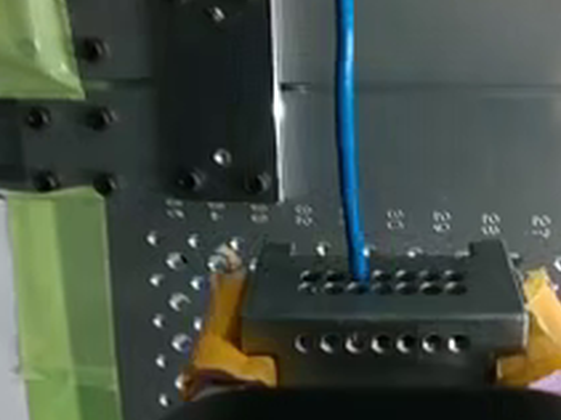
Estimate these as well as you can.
the spot at (259, 35) depth from viewpoint - 325 millimetres
depth of the spot at (57, 320) - 400 millimetres
the spot at (184, 43) camera depth - 338 millimetres
the spot at (123, 11) range from camera - 346 millimetres
the spot at (535, 240) vs the spot at (120, 386) closest - The spot at (535, 240)
depth of the spot at (176, 142) - 351 millimetres
